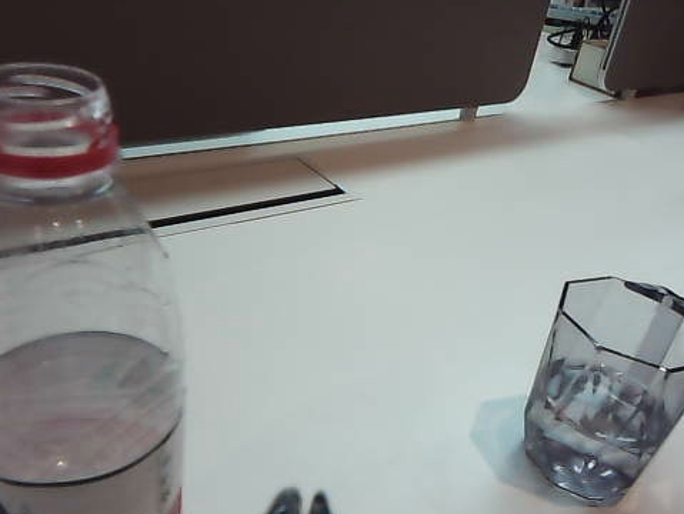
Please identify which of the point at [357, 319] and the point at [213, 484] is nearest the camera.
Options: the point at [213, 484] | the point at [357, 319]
the point at [213, 484]
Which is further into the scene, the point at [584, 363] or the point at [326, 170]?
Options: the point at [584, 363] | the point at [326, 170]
the point at [326, 170]
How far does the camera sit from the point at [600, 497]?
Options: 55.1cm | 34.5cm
34.5cm
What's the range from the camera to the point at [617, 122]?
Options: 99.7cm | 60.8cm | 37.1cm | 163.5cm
99.7cm
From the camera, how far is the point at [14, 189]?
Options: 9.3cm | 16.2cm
16.2cm
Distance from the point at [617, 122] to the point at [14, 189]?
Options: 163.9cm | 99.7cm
99.7cm
